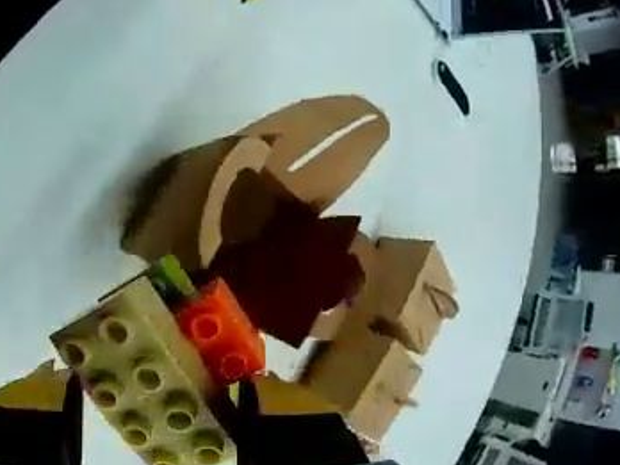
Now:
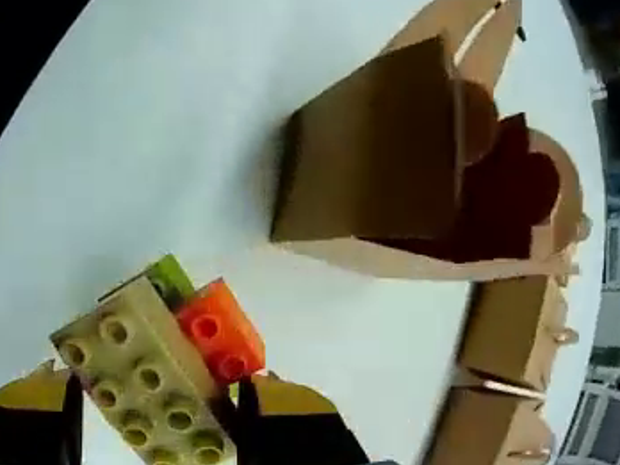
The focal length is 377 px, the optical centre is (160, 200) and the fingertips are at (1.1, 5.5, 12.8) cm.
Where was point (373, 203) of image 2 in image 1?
[193, 251]
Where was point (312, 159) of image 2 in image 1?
[168, 202]
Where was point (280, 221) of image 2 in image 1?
[133, 241]
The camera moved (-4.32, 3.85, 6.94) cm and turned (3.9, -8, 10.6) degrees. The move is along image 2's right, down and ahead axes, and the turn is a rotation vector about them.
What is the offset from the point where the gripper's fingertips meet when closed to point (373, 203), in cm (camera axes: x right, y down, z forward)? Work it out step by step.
Same point in image 1: (193, 251)
Lens distortion: too large to triangulate
Estimated depth ≈ 14.5 cm
Right of the camera ≈ 9.3 cm
Down from the camera ≈ 0.2 cm
From the fingertips = (right, down, depth) - fingertips = (9.3, 0.2, 14.5) - (1.1, 5.5, 12.8) = (8.2, -5.3, 1.7) cm
Between the fingers? no
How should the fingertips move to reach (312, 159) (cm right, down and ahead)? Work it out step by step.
Same point in image 1: (168, 202)
Lens distortion: too large to triangulate
Estimated depth ≈ 20.4 cm
Right of the camera ≈ 8.8 cm
Down from the camera ≈ -2.4 cm
From the fingertips = (right, down, depth) - fingertips = (8.8, -2.4, 20.4) - (1.1, 5.5, 12.8) = (7.7, -7.9, 7.6) cm
Between the fingers? no
